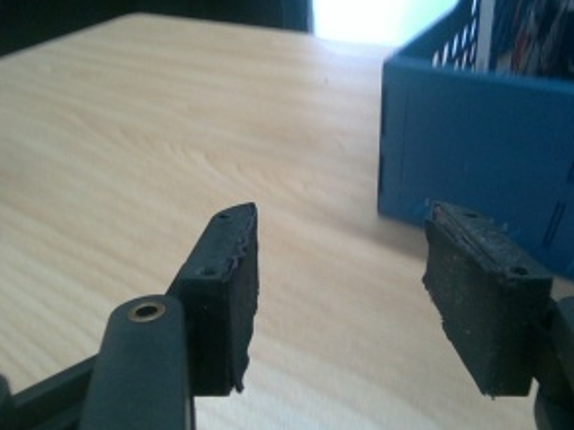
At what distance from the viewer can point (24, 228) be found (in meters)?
0.263

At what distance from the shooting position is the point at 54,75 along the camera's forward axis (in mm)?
475

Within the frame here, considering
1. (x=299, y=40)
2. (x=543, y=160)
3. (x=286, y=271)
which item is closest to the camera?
(x=543, y=160)

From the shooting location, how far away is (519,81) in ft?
0.521

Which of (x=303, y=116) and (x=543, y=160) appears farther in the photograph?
(x=303, y=116)

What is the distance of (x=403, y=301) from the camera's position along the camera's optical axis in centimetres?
19.3

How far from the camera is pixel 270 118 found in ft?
1.129

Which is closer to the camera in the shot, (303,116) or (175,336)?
(175,336)

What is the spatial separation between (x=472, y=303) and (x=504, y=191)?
0.127 m

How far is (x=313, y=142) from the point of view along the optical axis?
31.1 cm

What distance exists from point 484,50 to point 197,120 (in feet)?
0.737

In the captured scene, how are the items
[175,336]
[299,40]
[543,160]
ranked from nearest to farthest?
1. [175,336]
2. [543,160]
3. [299,40]

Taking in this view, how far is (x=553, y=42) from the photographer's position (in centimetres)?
32.6

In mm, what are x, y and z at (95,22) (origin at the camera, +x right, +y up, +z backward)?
(-602, 607, -1363)

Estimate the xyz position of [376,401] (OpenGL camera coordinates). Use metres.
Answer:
(0.034, -0.070, -0.159)

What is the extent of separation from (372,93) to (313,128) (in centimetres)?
7.8

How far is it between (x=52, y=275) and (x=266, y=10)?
4.747ft

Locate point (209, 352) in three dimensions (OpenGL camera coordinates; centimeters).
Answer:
(-1.3, -2.4, -7.5)

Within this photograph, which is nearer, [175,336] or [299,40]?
[175,336]

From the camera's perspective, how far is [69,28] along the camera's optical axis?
1299 mm

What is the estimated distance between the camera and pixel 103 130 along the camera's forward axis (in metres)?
0.357

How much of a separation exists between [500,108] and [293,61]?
1.013 ft

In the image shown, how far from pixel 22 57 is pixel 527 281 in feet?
2.064
